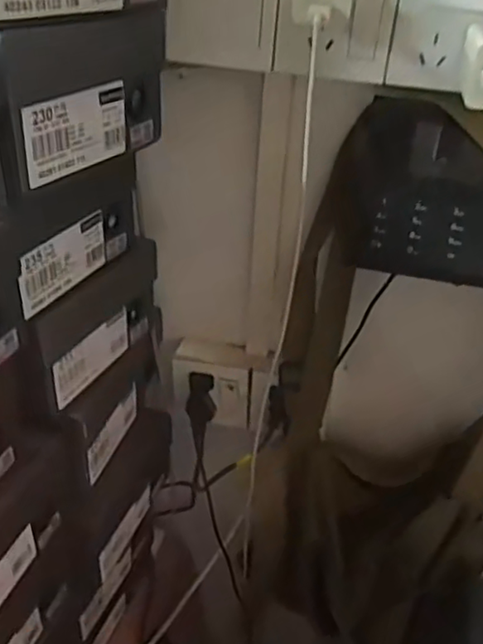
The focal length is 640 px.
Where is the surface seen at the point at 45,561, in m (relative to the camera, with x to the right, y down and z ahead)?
(-0.158, 0.194, 0.512)

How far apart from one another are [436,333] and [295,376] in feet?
0.50

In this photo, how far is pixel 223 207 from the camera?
60.7 centimetres

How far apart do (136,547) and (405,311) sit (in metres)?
0.40

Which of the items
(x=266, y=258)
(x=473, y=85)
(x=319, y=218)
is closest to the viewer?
(x=473, y=85)

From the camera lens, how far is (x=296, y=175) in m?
0.56

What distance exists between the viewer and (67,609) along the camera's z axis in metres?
0.58

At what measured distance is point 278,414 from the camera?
2.105 ft

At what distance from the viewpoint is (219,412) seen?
0.70 m

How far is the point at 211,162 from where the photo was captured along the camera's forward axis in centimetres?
58.4

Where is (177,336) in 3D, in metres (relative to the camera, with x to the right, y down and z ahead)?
(-0.070, 0.016, 0.698)

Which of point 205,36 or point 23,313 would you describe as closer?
point 23,313

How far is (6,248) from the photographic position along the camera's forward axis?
1.265 feet

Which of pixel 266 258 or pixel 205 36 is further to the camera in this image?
pixel 266 258

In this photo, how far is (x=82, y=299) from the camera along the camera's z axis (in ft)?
1.64

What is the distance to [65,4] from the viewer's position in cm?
36.1

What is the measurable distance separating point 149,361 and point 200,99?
10.18 inches

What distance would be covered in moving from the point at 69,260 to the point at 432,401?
410 mm

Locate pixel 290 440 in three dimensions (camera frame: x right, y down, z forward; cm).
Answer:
(5.0, 12.1, 65.0)

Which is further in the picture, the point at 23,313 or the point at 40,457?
the point at 40,457

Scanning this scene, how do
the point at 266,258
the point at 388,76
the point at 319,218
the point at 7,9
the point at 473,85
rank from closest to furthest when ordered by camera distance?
the point at 7,9 < the point at 473,85 < the point at 388,76 < the point at 319,218 < the point at 266,258

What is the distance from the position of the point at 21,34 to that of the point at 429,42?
280mm

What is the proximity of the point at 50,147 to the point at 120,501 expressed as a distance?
0.34m
